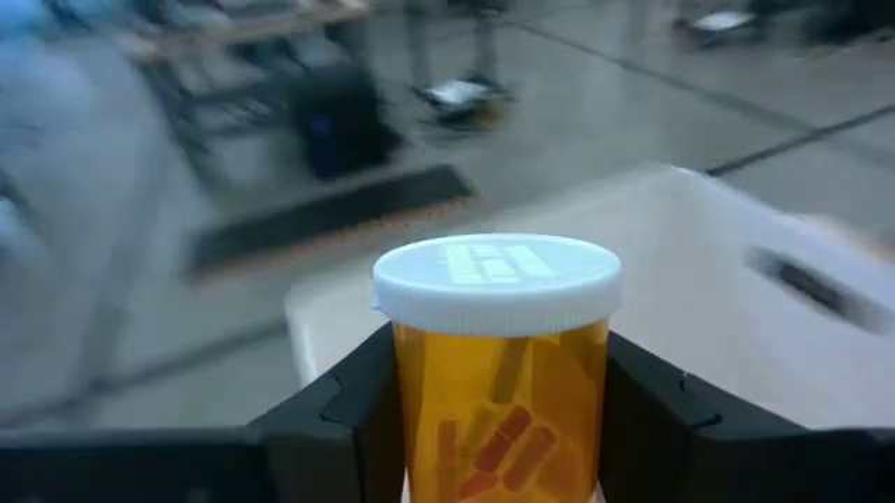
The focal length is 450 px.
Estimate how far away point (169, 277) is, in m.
1.759
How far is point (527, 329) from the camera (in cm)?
6.4
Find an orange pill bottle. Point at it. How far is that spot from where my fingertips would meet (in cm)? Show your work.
Where the fingertips would meet: at (493, 337), depth ≈ 11.0 cm
Orange pill bottle: at (498, 301), depth ≈ 6.3 cm
Ahead = object depth − fingertip depth = 6.3 − 11.0 = -4.7 cm
Right of the fingertips ≈ -0.4 cm
Down from the fingertips ≈ -1.3 cm
Distance = √(ahead² + right² + down²) = √((-4.7)² + (-0.4)² + (-1.3)²) = 4.9 cm
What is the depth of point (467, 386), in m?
0.067
